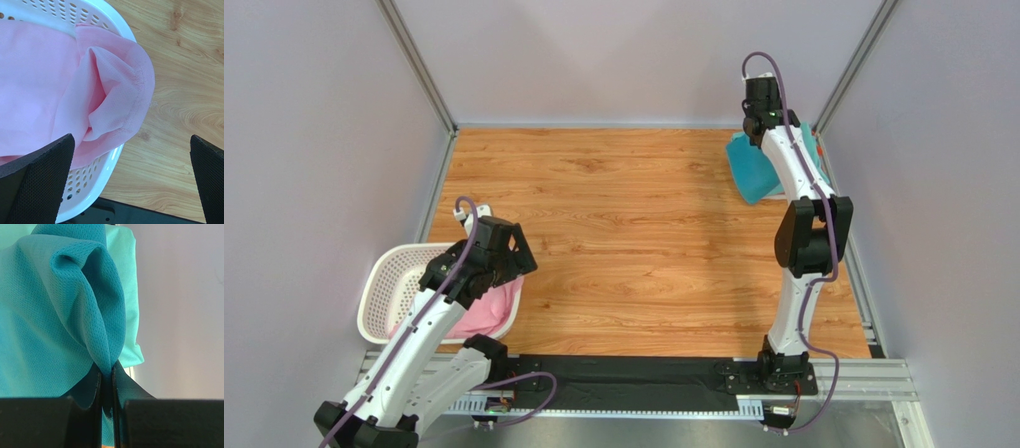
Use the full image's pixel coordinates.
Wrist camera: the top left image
**What's the sideways correction so the jaws line up with the pink t-shirt @ (1, 93)?**
15.1 cm left

**How far should the hand move laterally to line up with the white basket @ (103, 179)?**
3.0 cm left

**How far should the end effector advance along its axis to be level with the pink t-shirt @ (1, 93)?**
8.3 cm

